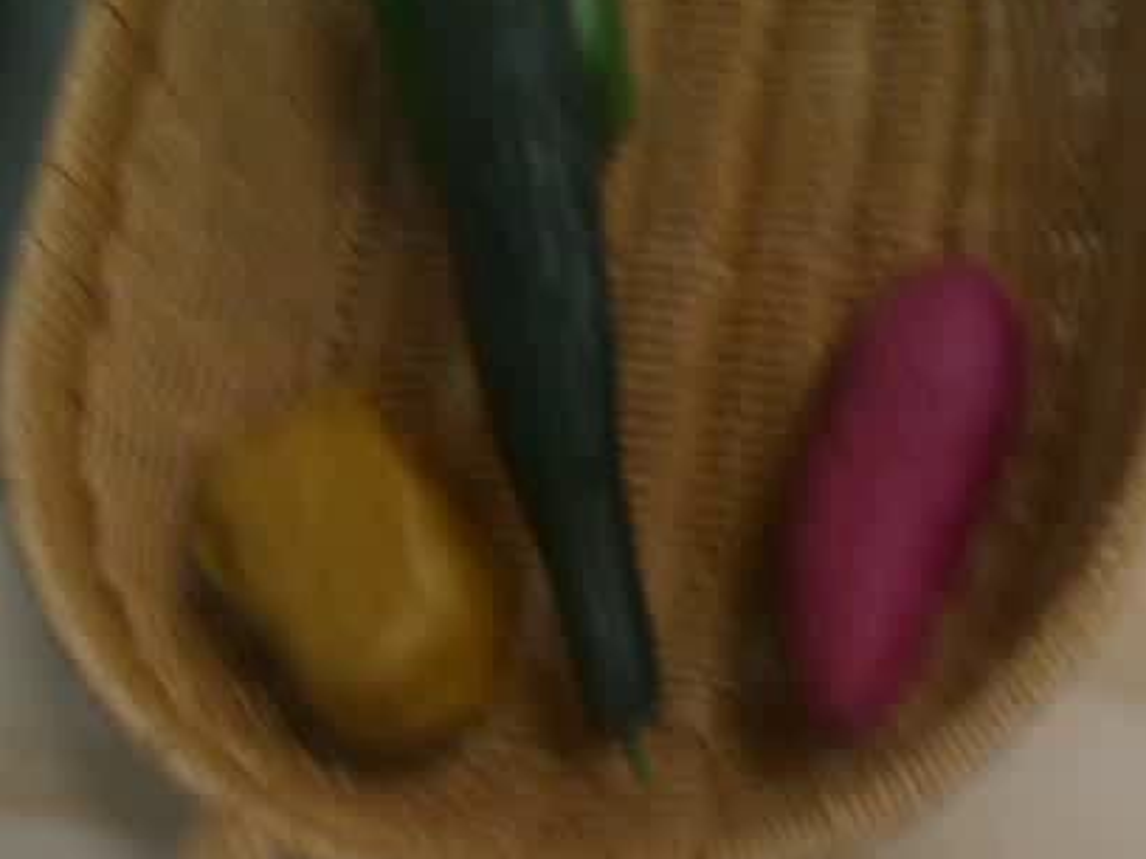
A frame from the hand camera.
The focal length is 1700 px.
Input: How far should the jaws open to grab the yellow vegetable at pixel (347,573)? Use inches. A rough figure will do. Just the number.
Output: 2
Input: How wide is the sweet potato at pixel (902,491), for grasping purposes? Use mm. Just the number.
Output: 40
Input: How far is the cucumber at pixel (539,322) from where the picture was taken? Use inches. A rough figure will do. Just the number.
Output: 14
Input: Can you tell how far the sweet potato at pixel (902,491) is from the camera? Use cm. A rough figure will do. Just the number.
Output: 36
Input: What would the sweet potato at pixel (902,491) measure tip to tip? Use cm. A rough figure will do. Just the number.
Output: 11
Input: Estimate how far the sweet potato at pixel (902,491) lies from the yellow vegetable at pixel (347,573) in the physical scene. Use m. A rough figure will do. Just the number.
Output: 0.12
